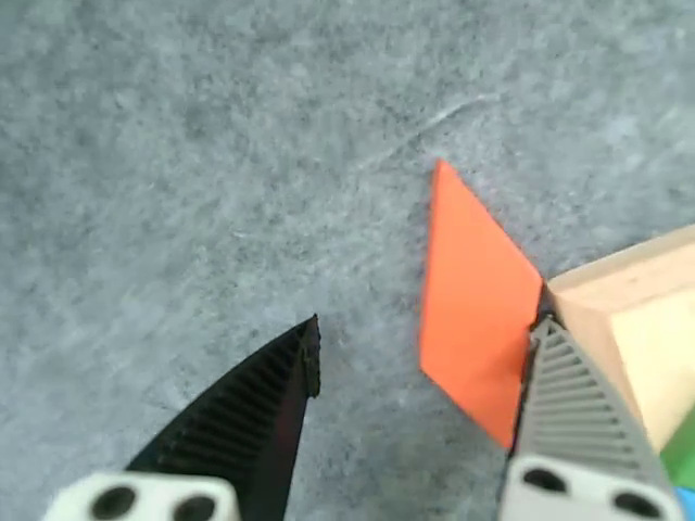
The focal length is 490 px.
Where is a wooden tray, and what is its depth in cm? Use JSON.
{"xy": [608, 287], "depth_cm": 10.8}
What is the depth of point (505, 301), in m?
0.111
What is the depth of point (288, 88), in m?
0.107
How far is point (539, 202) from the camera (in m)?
0.112
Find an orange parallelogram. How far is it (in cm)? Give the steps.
Pixel: (472, 294)
Endpoints: (421, 299), (538, 309)
Span in pixels = √((538 - 421)² + (309 - 299)²) = 117 px
Real span ≈ 2.6 cm
Distance = focal length × real span / span in pixels = 490 × 2.6 / 117 = 10.9 cm
